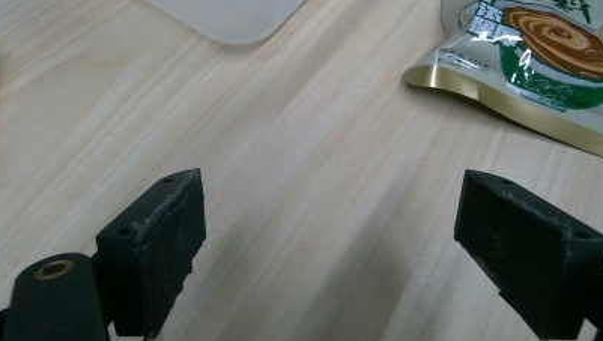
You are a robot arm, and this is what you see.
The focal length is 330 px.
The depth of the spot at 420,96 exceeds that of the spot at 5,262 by 4.0 centimetres.
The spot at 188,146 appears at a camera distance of 13.2 centimetres.
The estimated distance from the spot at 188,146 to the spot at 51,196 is 5.2 centimetres.
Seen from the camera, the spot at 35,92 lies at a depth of 13.6 centimetres.
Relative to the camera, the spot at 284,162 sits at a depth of 13.2 centimetres.
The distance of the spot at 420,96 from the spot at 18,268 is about 16.9 centimetres.
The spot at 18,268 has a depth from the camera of 11.0 centimetres.
